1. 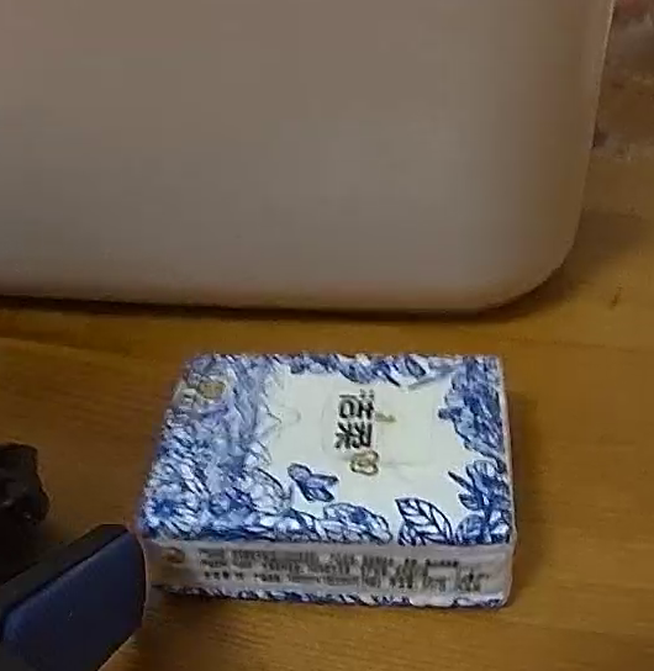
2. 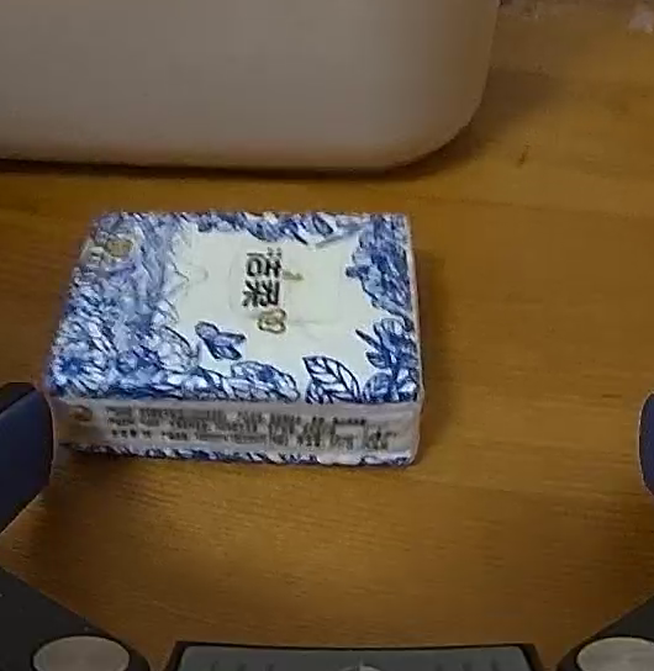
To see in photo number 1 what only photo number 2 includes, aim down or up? Down.
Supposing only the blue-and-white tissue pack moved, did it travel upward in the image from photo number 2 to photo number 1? No.
